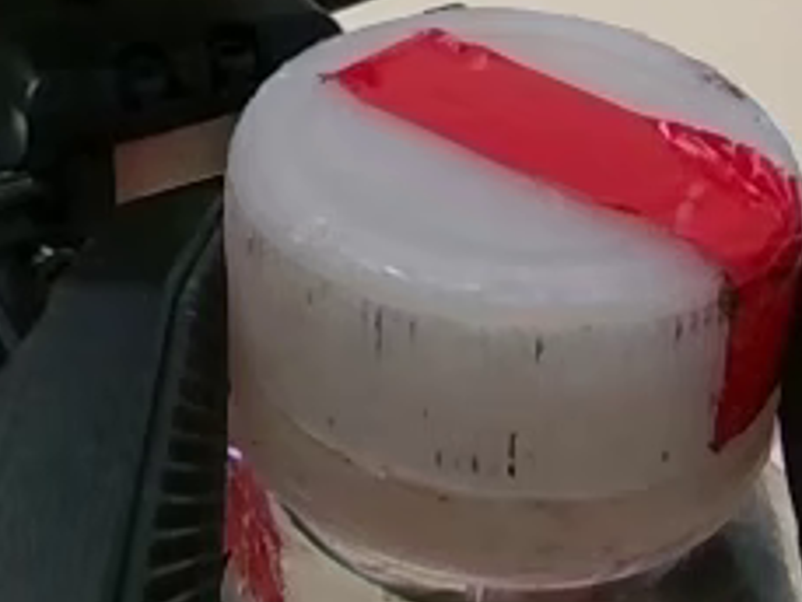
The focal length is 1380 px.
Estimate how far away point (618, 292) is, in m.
0.077
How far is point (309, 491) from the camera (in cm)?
8.8
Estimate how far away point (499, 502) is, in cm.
8.1
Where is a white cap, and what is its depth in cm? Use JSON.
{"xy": [474, 358], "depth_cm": 7.7}
